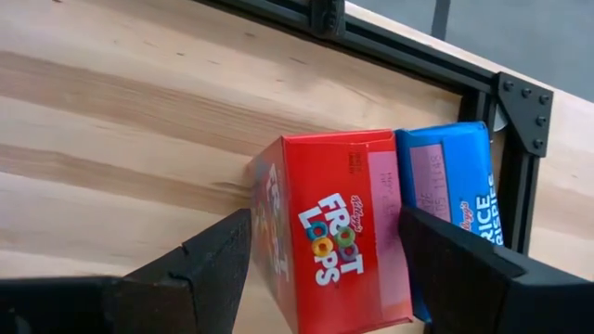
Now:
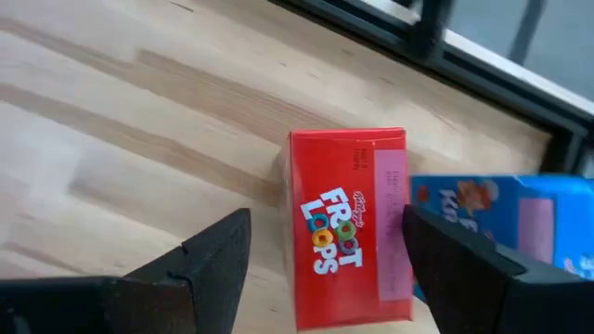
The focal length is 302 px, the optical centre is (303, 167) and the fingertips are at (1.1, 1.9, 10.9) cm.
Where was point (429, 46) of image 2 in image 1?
[330, 19]
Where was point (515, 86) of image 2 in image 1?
[421, 52]
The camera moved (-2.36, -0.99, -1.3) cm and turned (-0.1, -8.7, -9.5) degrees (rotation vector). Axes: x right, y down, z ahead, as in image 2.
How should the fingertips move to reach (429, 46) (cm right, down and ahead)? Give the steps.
In image 1: (330, 19)
Lens distortion: small
Corrected for the turn = (330, 19) rotated by (0.1, 8.7, 9.5) degrees = (402, 24)
Shift in x = 402 - 429 = -27 px
Pixels from centre = 402 - 303 = 99 px
Depth = (focal length · move right - pixels from centre · move ahead) / shift = (302 · (-2.36) - 99 · (-1.3)) / (-27) = (-712.72 - (-128.7)) / (-27) = -584.02 / (-27) = 21.6 cm
Right of the camera = (x - centre x) · depth / focal length = (429 - 303) · 21.6 / 302 = 9.0 cm
Down from the camera = (y - centre y) · depth / focal length = (46 - 167) · 21.6 / 302 = -8.7 cm
Offset = (right, down, depth) - fingertips = (9.0, -8.7, 21.6) - (1.1, 1.9, 10.9) = (7.9, -10.6, 10.7) cm
Would closing now pinch that exact spot? no
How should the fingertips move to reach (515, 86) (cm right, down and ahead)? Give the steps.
In image 1: (421, 52)
Lens distortion: small, but the parallax is too slight for a reliable depth
Depth by eye ≈ 23.6 cm
Right of the camera ≈ 16.8 cm
Down from the camera ≈ -6.4 cm
Offset = (right, down, depth) - fingertips = (16.8, -6.4, 23.6) - (1.1, 1.9, 10.9) = (15.7, -8.3, 12.7) cm
Would closing now pinch that exact spot? no
